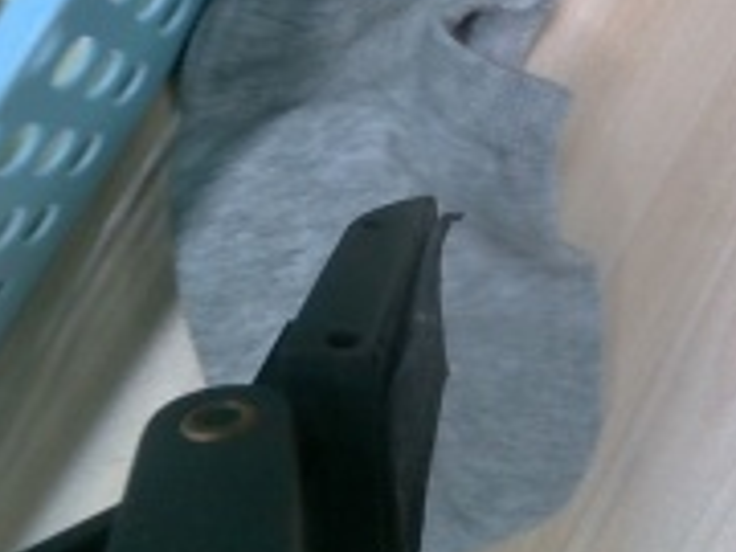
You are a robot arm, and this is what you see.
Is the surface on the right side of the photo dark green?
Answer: No, the surface on the right is a pale, pinkish-beige colour.
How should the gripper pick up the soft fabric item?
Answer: It should pinch a fold of the fabric gently and lift it straight up, keeping clear of the item with slots beside it.
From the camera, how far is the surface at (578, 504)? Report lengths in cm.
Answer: 19.3 cm
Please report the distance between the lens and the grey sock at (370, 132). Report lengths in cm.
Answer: 17.6 cm
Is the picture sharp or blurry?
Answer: The picture is rather blurry, with soft edges and little fine detail.
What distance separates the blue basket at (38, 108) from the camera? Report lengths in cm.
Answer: 13.4 cm
